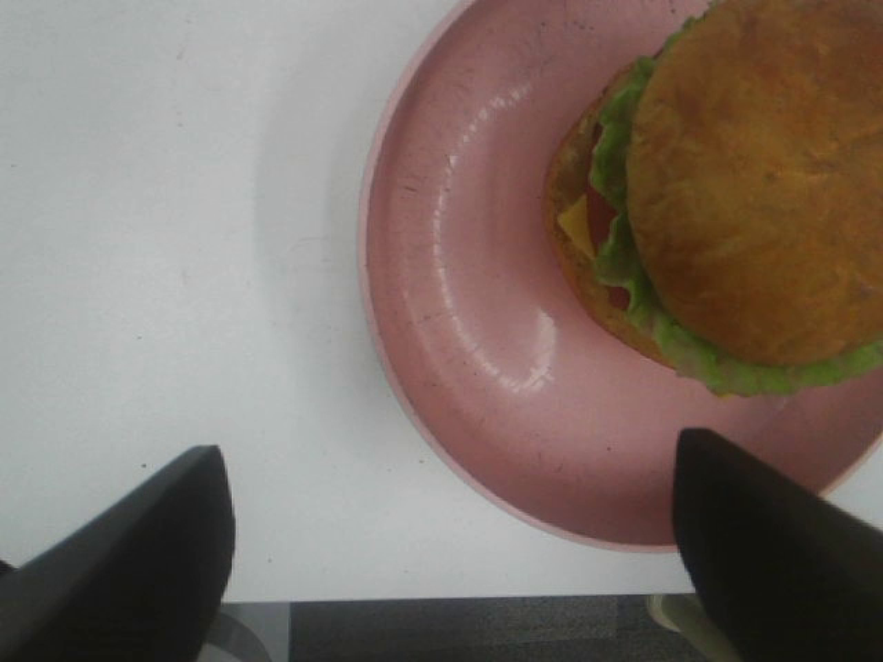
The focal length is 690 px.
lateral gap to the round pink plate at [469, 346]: Right 13 millimeters.
